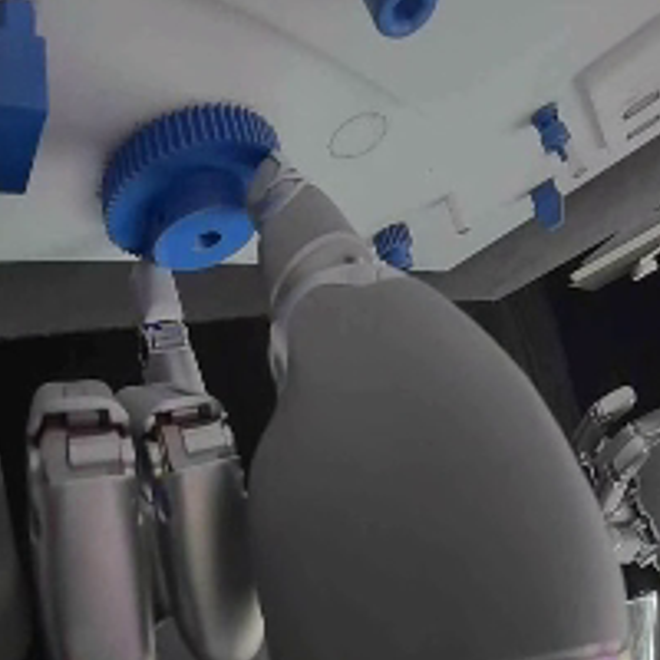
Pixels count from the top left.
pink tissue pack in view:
false
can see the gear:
true
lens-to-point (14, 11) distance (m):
0.060
